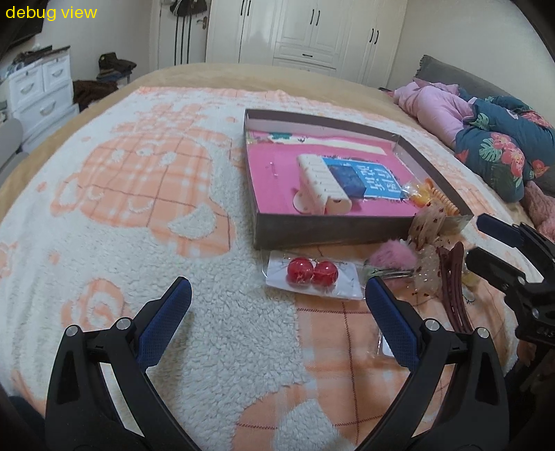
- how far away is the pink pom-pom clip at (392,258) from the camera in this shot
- Roughly 14 cm.
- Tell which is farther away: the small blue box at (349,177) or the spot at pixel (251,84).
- The spot at pixel (251,84).
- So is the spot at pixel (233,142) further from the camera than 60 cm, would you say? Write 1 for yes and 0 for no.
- 0
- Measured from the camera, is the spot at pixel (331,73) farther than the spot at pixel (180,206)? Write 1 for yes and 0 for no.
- 1
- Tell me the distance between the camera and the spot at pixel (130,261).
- Roughly 13 cm.
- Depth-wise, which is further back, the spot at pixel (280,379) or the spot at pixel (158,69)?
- The spot at pixel (158,69).
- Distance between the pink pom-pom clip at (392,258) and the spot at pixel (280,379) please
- Roughly 11 cm.
